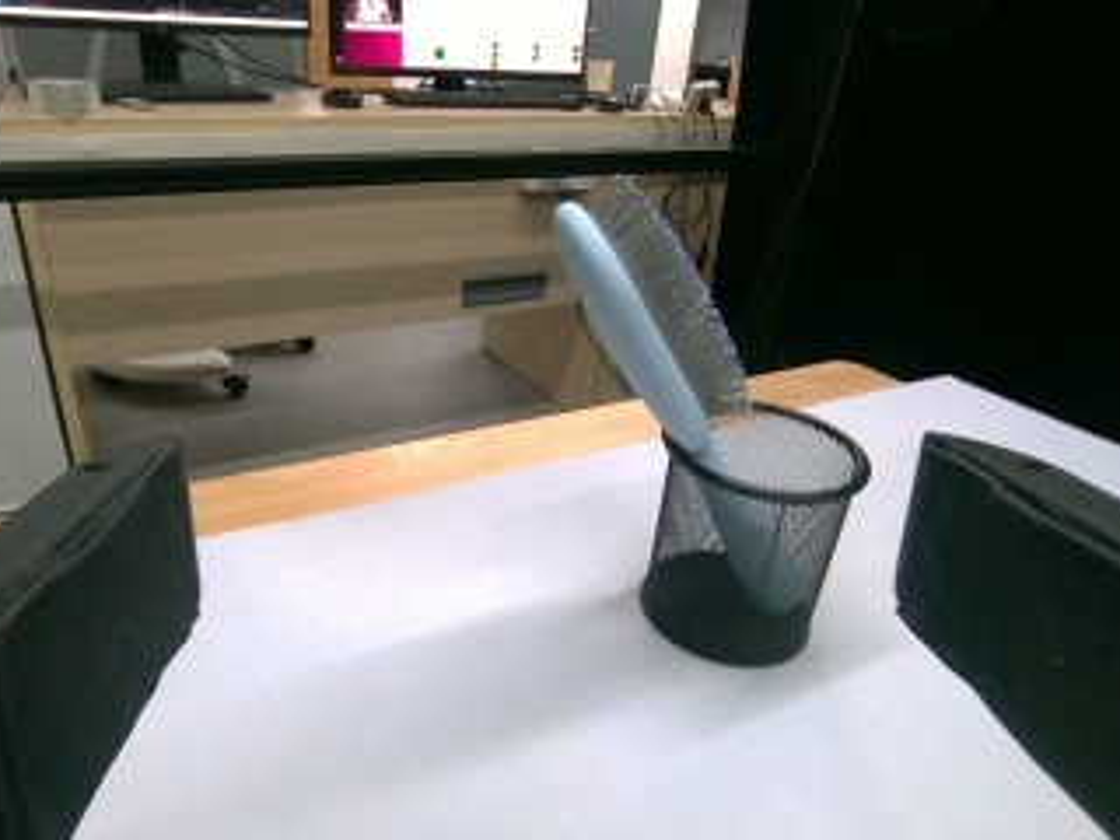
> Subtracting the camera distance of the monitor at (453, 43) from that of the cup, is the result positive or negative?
negative
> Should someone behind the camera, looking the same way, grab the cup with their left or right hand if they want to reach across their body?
left
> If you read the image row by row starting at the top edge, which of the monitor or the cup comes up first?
the monitor
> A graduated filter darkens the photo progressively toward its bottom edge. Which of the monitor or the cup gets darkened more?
the cup
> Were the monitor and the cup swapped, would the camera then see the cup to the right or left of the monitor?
left
